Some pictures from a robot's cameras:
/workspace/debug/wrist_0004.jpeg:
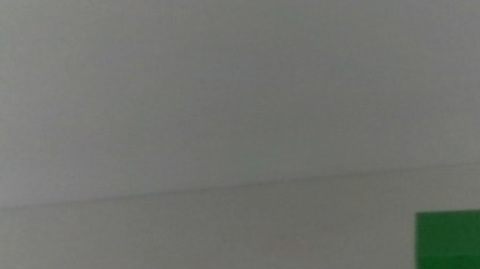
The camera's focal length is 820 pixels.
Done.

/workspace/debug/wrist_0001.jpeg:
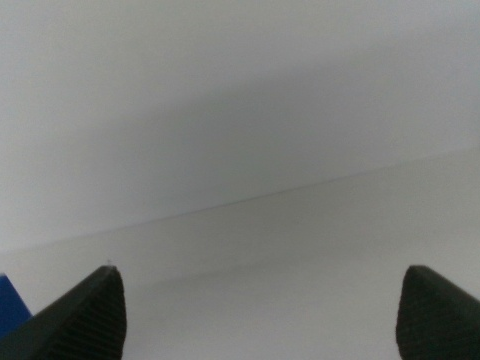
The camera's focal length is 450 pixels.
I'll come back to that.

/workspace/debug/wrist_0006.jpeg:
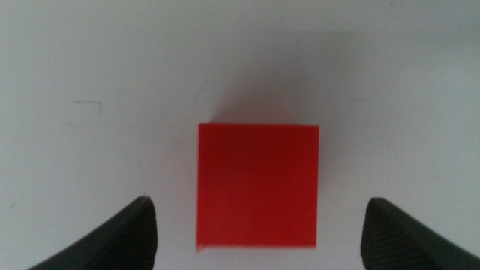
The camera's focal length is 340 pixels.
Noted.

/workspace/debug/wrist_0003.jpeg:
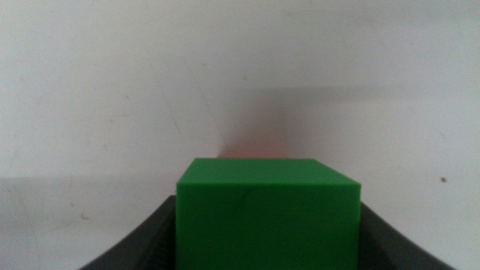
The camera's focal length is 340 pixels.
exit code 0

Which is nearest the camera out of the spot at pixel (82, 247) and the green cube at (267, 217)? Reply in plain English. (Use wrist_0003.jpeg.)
It's the green cube at (267, 217).
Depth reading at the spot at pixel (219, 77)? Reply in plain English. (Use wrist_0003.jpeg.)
The camera is 229 mm from the spot at pixel (219, 77).
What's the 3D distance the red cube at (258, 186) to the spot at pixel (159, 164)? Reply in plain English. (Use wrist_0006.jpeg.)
That's roughly 63 mm.
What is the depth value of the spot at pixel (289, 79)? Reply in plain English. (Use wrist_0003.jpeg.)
Maybe 229 mm.
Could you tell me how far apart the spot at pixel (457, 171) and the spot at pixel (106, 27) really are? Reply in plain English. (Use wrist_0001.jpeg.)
Around 483 mm.
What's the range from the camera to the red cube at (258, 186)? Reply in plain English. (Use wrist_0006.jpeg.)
I'd say 144 mm.
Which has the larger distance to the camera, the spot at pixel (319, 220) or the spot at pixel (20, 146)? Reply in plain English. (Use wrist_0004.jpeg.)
the spot at pixel (20, 146)
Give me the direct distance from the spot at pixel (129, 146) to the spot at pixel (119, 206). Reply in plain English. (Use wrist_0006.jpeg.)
About 33 mm.
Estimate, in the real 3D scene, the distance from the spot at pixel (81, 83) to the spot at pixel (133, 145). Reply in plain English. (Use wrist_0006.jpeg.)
approx 42 mm
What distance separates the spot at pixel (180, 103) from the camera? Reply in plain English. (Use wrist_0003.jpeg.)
228 mm or so.
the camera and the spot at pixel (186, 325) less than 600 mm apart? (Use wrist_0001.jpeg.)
yes
